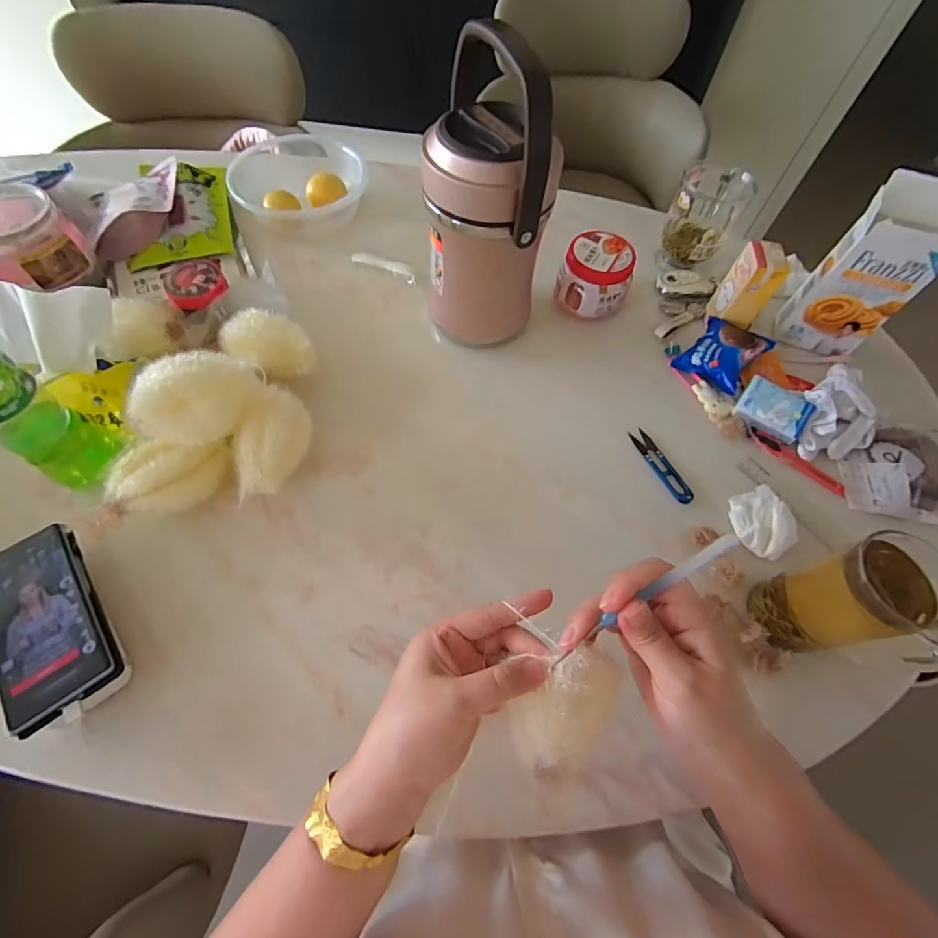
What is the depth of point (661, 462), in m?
0.504
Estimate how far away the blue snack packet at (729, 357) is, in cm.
56.6
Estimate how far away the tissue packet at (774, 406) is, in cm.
52.9
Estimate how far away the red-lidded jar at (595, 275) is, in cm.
60.0
